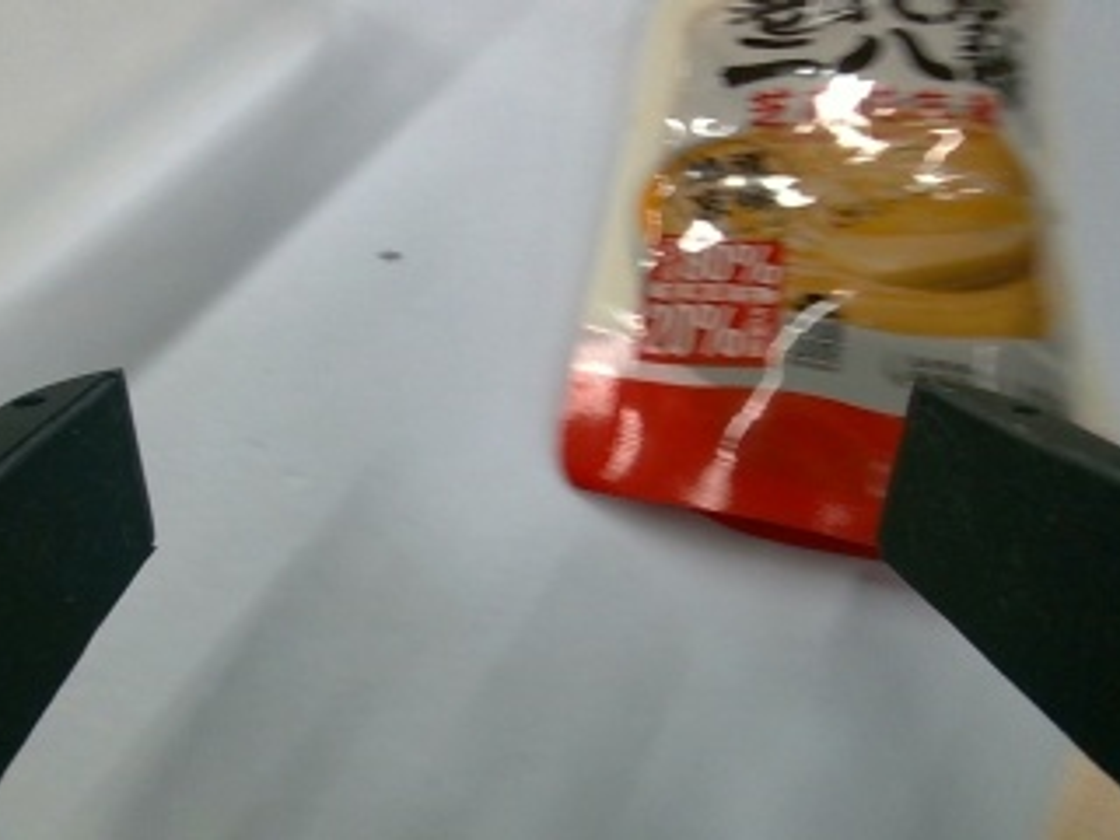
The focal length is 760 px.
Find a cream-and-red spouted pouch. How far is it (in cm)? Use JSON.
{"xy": [824, 264], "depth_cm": 13.5}
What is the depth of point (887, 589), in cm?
12.4
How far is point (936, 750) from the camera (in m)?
0.113
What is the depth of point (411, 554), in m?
0.128
